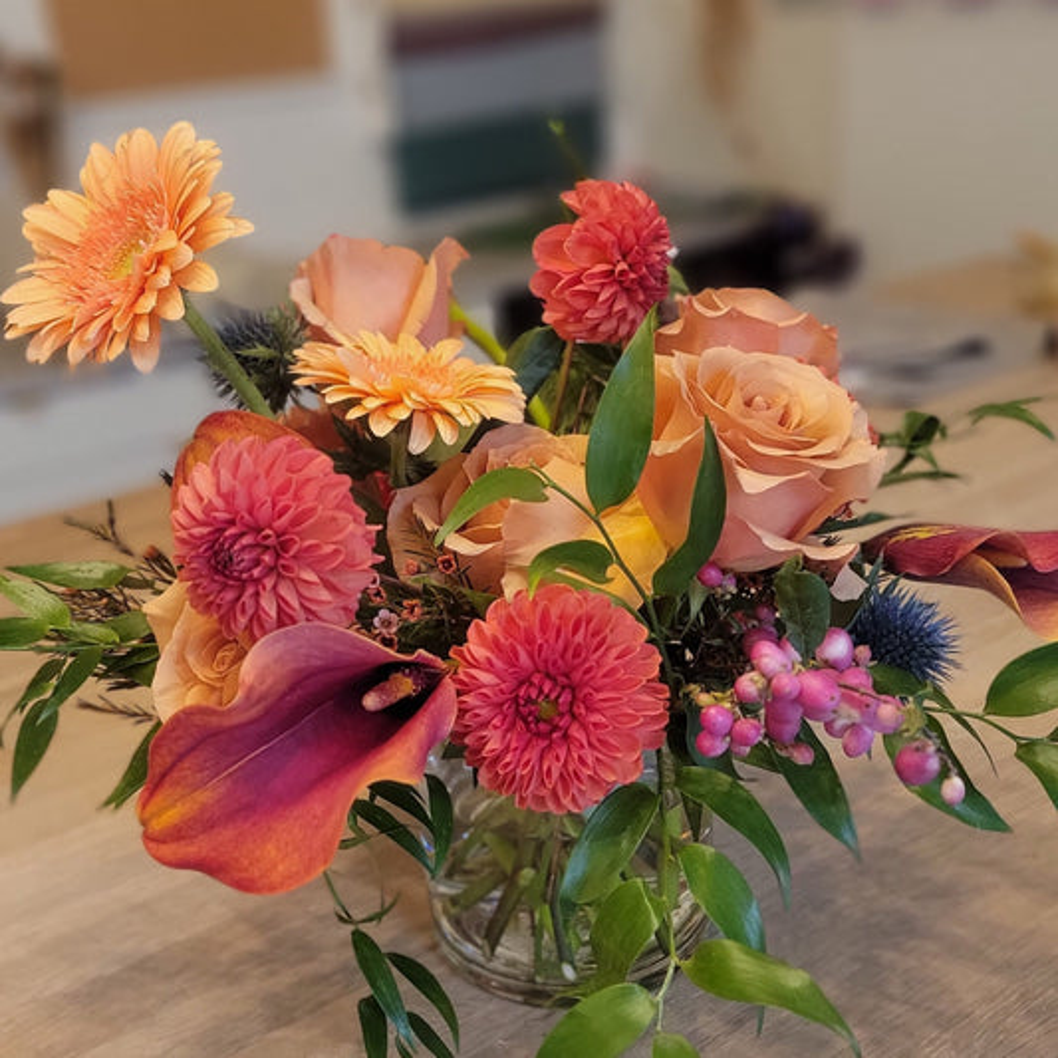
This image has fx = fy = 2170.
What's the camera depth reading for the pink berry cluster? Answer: 30.0 inches.
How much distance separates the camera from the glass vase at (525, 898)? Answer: 35.6 inches.
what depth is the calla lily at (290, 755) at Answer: 30.3 inches.
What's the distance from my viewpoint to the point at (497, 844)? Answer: 36.1 inches.
